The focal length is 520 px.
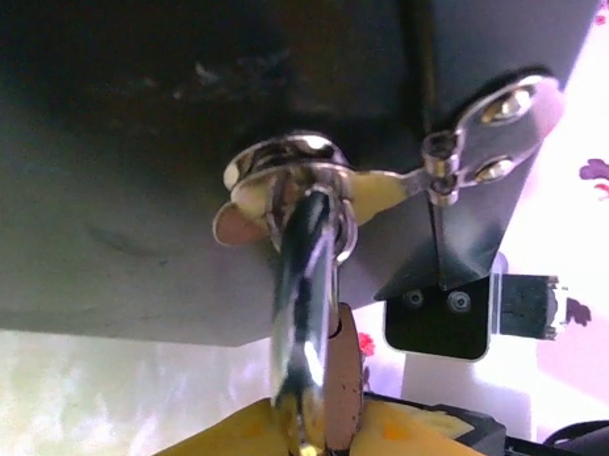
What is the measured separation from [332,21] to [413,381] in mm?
175

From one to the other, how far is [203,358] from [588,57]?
599 millimetres

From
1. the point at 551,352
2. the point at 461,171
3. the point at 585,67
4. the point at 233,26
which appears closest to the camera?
the point at 233,26

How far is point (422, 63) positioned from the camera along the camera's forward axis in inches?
2.41

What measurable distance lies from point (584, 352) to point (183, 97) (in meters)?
0.62

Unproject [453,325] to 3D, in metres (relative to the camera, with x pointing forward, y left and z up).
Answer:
(0.187, -0.054, -0.036)

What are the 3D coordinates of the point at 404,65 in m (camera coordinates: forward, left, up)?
(0.061, -0.012, 0.019)

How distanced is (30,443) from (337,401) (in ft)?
0.36

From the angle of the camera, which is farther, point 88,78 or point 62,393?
point 62,393

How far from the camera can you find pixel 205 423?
0.869ft

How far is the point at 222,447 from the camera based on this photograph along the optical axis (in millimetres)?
74

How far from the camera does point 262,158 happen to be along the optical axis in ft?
0.24

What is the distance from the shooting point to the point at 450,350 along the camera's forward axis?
187mm

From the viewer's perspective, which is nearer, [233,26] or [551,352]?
[233,26]

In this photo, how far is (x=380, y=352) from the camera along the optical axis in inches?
24.54

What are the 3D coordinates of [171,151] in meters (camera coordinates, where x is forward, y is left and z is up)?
(0.073, 0.019, 0.011)

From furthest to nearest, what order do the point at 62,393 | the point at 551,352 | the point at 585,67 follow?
1. the point at 585,67
2. the point at 551,352
3. the point at 62,393

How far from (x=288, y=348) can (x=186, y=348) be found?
0.19 m

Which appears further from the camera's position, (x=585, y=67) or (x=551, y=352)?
(x=585, y=67)

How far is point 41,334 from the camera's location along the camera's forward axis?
0.525 feet

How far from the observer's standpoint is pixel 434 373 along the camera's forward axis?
0.647ft

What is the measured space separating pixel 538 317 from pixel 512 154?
0.400 feet

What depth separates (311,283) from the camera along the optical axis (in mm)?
68
